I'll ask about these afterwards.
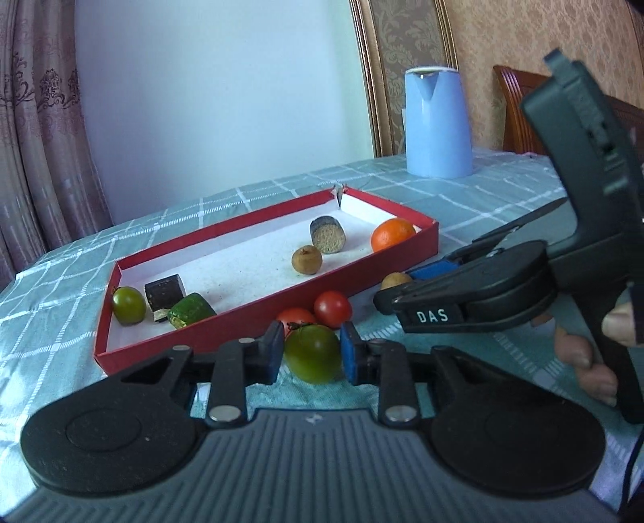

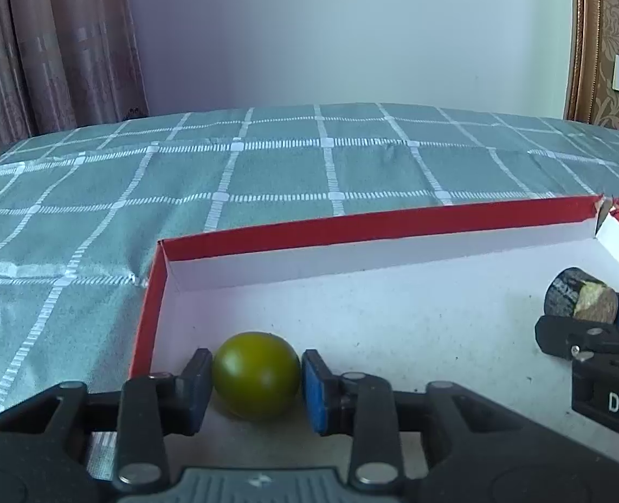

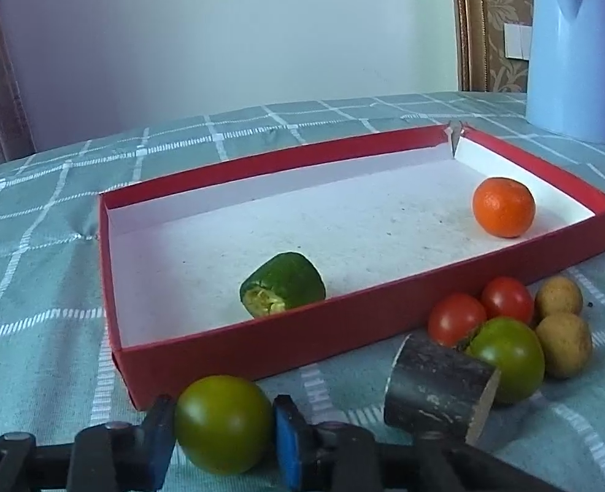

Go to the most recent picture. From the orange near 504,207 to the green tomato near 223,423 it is 0.23 metres.
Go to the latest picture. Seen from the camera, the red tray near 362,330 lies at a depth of 0.19 metres.
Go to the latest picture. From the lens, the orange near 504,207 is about 0.27 metres away.
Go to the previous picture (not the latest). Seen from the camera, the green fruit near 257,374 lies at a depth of 0.13 metres.
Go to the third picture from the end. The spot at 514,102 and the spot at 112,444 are 1.45 metres apart.
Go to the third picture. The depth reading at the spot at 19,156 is 1.18 metres.
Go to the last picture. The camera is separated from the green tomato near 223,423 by 0.13 metres.
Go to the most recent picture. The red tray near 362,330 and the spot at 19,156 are 1.35 metres apart.
